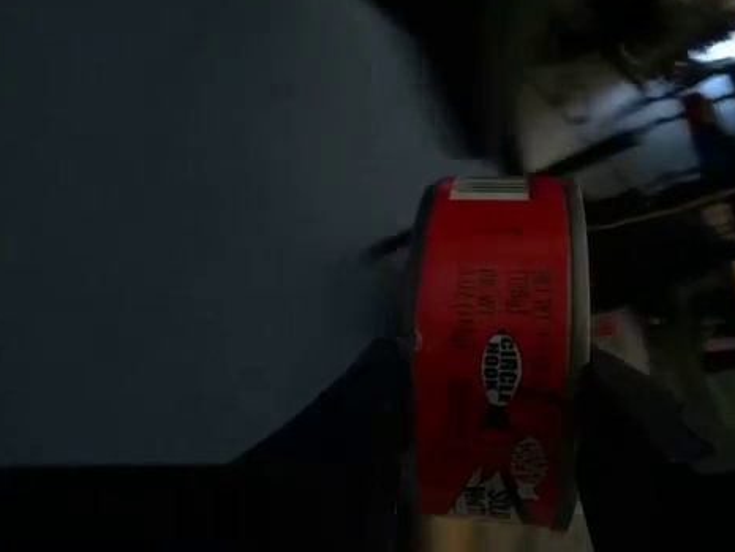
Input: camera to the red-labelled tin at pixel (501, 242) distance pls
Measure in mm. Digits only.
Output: 95
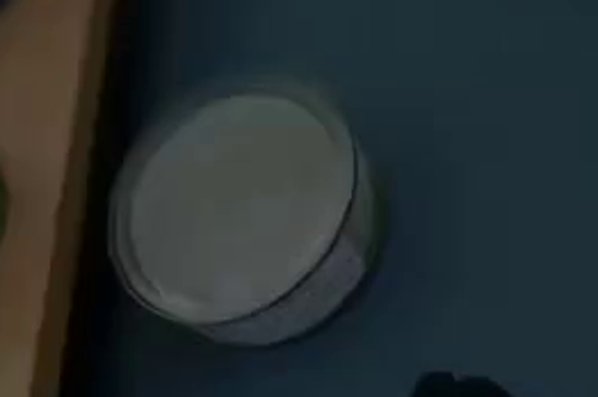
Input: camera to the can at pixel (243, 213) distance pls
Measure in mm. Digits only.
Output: 215
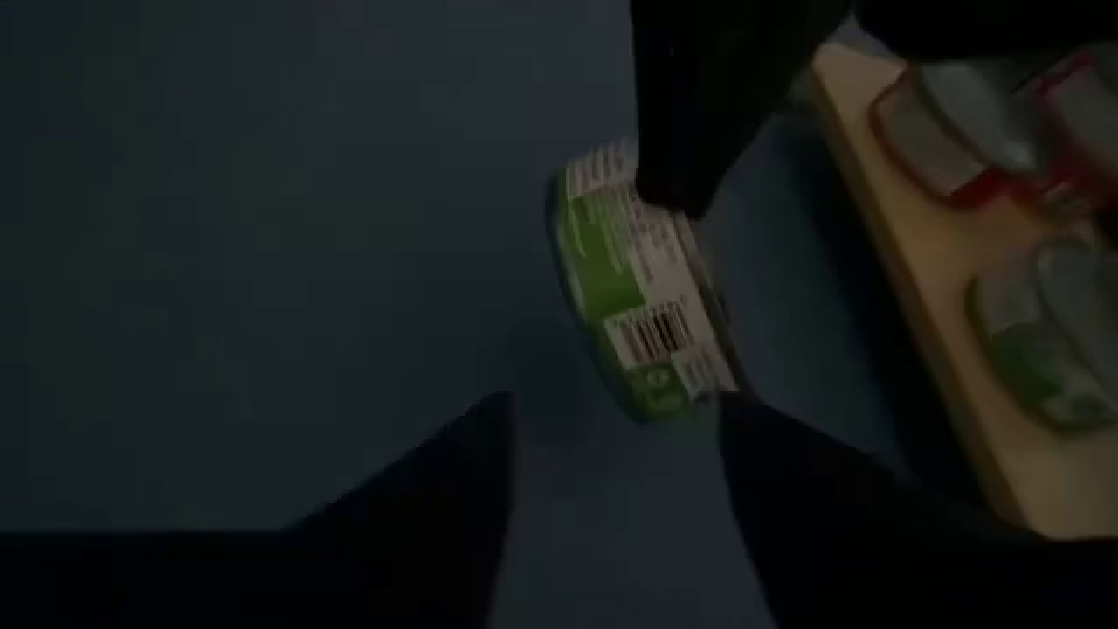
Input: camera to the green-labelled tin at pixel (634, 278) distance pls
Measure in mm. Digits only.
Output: 128
